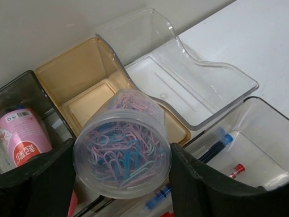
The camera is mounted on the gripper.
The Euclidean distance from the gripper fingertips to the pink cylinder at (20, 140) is 12.4cm.
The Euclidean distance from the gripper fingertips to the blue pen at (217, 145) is 12.1cm.
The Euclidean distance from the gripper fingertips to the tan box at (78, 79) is 15.7cm.
